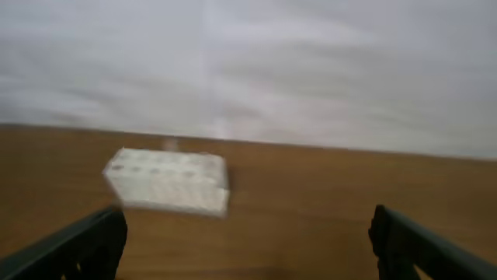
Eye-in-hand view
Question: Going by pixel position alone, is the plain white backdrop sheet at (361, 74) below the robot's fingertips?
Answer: no

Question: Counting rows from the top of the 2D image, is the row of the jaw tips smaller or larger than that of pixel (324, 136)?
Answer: larger

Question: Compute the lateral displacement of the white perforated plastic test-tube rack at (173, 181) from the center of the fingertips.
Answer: left: 12.9 cm

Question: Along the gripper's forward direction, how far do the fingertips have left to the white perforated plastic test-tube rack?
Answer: 21.3 cm

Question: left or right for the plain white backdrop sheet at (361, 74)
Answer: right

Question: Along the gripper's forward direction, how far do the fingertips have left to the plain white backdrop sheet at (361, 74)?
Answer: 36.6 cm

